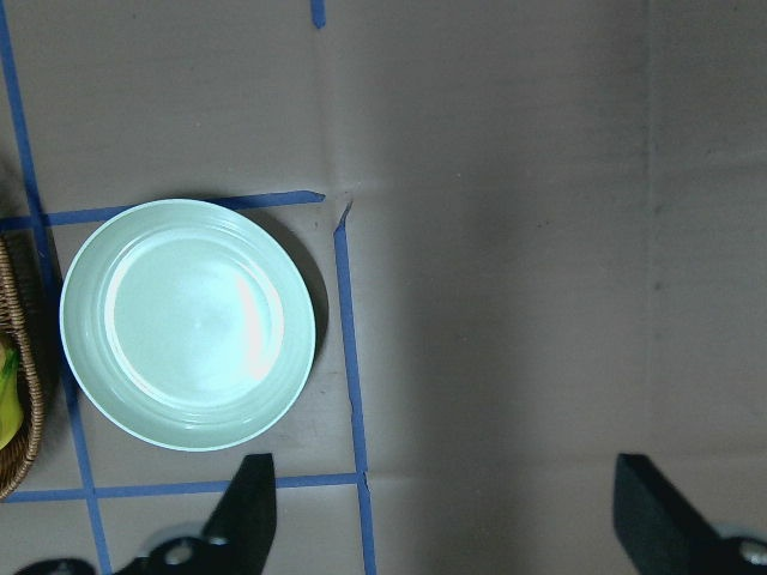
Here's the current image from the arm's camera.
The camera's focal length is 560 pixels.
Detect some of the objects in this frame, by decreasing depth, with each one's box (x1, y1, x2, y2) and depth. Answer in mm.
- light green plate: [60, 200, 315, 450], 444 mm
- brown wicker basket: [0, 236, 46, 500], 437 mm
- yellow banana: [0, 337, 23, 449], 425 mm

